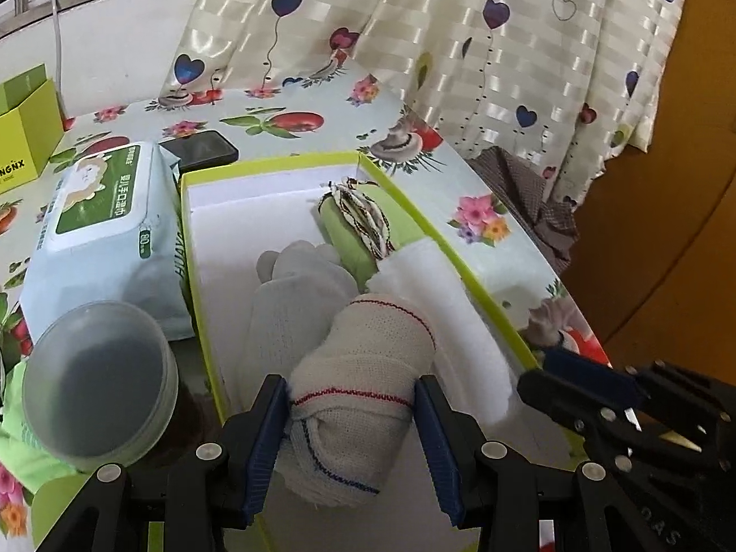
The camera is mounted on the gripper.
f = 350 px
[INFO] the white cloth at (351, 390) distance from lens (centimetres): 10.4
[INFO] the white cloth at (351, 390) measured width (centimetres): 4.2
